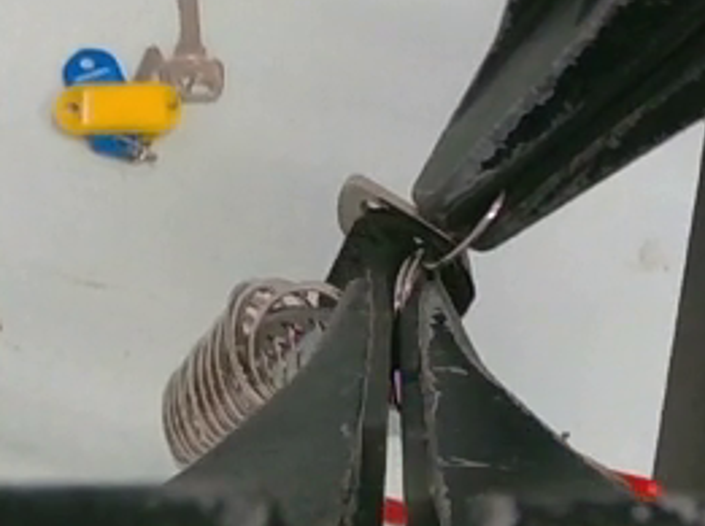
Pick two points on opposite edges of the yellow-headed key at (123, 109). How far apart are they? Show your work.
True size ≈ 4.8 cm
Opposite edges: (55, 109), (179, 109)
Size in pixels = 179 - 55 = 124 px
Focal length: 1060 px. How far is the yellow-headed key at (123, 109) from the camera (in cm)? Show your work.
Depth = focal length × true size / size in pixels = 1060 × 4.8 / 124 = 41.0 cm
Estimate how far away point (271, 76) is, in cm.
44.2
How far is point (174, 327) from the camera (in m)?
0.390
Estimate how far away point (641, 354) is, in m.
0.425
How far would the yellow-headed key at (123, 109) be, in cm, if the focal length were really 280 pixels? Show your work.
Depth = focal length × true size / size in pixels = 280 × 4.8 / 124 = 10.8 cm
